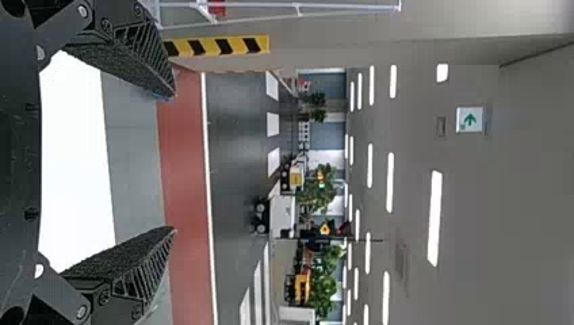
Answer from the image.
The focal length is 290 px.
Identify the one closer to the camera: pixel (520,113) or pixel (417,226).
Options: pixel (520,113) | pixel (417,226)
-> pixel (520,113)
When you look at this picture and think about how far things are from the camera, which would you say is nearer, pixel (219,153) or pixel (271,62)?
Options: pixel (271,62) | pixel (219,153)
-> pixel (271,62)
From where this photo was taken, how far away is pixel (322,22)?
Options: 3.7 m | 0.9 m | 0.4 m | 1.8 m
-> 1.8 m
